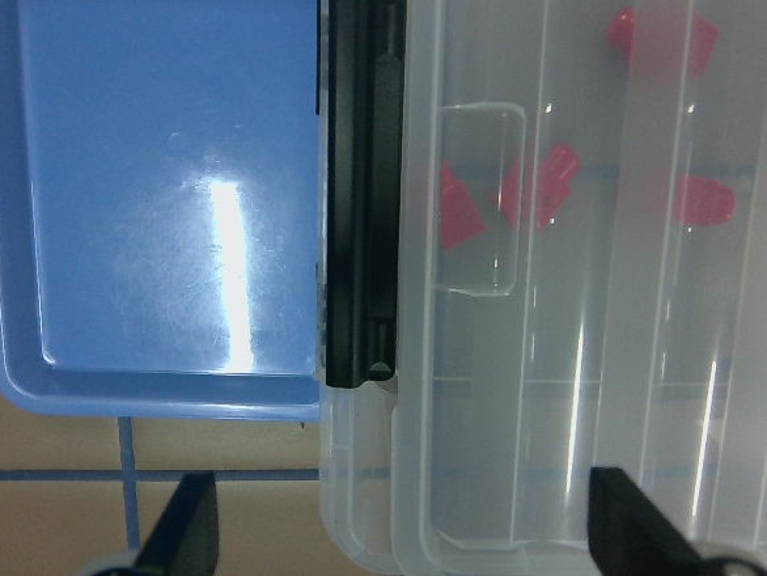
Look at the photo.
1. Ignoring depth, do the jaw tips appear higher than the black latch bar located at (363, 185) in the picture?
no
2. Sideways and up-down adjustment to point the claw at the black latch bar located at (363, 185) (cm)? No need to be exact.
left 1 cm and up 8 cm
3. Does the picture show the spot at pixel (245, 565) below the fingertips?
yes
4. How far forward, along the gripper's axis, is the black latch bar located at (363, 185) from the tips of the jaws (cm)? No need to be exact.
12 cm
